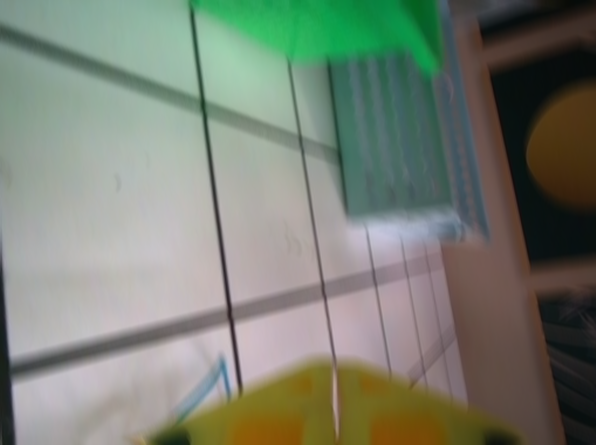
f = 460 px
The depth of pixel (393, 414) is 7.1 centimetres.
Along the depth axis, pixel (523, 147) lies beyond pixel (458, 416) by 59.6 centimetres.
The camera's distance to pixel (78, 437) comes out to 14.2 centimetres.
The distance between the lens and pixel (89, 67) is 17.0 centimetres.
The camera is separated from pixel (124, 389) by 15.9 centimetres.
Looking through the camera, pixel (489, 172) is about 68.6 centimetres away.
